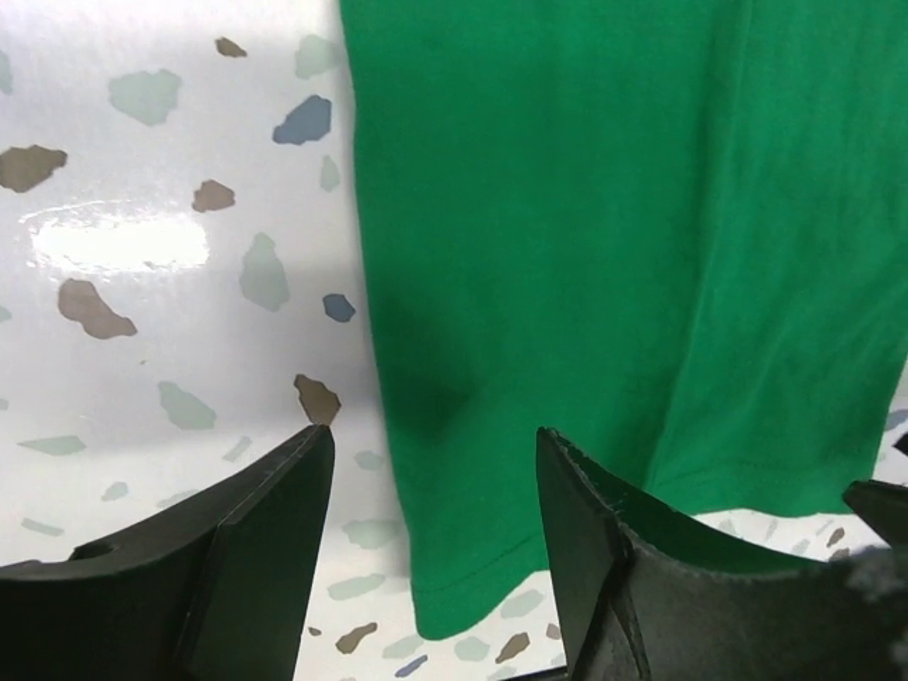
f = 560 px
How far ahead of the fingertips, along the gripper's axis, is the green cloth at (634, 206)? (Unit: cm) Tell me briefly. Still 6.0 cm.
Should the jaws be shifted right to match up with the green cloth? Yes.
